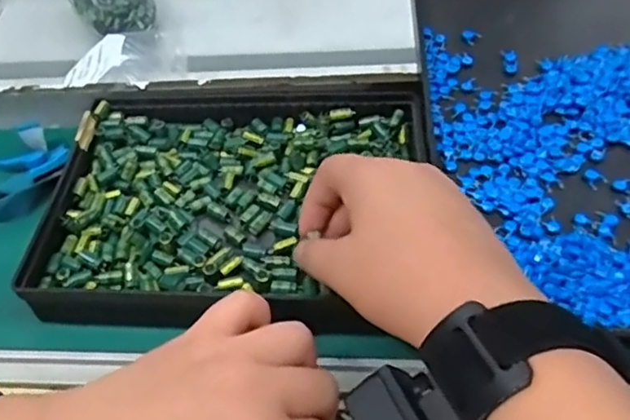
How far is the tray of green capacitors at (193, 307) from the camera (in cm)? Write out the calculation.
Opposite edges: (70, 161), (434, 161)
Actual size ≈ 22.5 cm
Size in the image = 434 − 70 = 364 px
Focal length ≈ 620 px
Depth = focal length × actual size / size in the image = 620 × 22.5 / 364 = 38.3 cm
